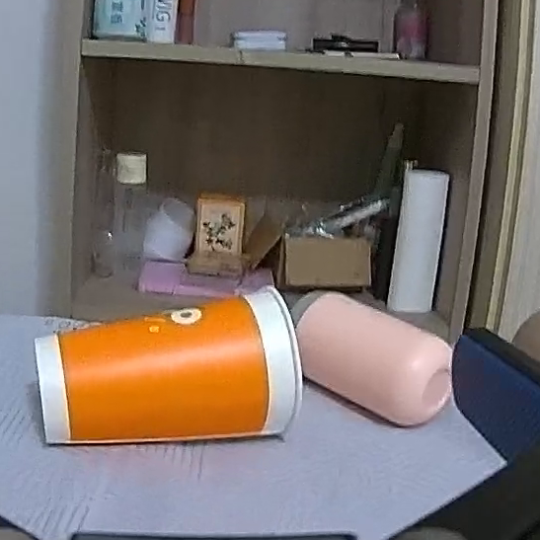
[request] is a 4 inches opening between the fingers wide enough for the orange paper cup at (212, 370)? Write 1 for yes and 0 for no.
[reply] 1
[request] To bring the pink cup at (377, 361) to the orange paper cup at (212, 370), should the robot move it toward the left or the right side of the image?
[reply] left
